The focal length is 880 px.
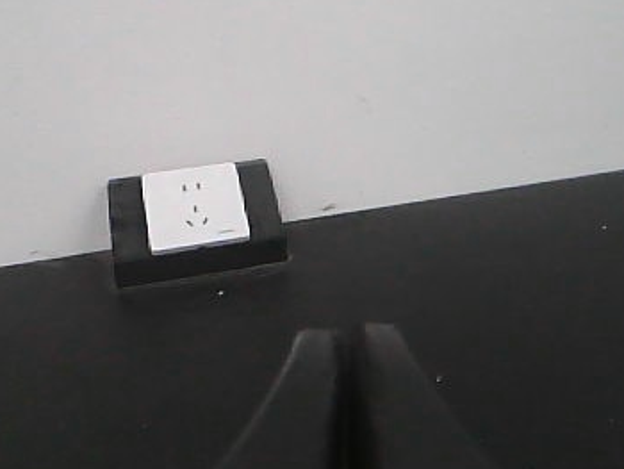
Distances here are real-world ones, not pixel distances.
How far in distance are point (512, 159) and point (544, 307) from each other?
0.854 feet

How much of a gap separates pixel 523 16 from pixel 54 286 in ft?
1.618

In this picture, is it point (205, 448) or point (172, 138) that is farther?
point (172, 138)

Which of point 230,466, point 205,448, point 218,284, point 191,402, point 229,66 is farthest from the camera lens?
point 229,66

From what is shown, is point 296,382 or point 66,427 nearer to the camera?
point 296,382

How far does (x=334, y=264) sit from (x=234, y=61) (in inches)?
8.04

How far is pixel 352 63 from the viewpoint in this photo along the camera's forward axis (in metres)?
0.808

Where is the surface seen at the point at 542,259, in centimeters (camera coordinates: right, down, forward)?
(19.2, 2.1, 72.9)

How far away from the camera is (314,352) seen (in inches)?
4.28

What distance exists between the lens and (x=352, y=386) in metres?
0.104

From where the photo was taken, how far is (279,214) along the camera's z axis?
2.558ft

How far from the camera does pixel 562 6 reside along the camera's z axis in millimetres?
826

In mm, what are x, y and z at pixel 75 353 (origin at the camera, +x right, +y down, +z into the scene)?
(-170, 86, 655)

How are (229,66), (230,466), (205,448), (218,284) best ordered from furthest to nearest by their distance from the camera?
(229,66) > (218,284) > (205,448) > (230,466)

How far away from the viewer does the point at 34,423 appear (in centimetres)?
57.9

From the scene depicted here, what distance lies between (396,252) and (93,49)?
0.315m

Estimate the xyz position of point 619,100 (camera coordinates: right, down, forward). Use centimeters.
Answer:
(31.3, -13.6, 87.9)

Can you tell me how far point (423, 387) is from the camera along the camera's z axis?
9.9 cm

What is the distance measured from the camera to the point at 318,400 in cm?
9.6

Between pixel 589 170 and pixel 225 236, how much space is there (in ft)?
1.292

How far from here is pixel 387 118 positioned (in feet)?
2.743

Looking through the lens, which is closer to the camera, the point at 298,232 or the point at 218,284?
the point at 218,284

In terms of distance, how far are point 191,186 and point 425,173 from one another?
9.22 inches
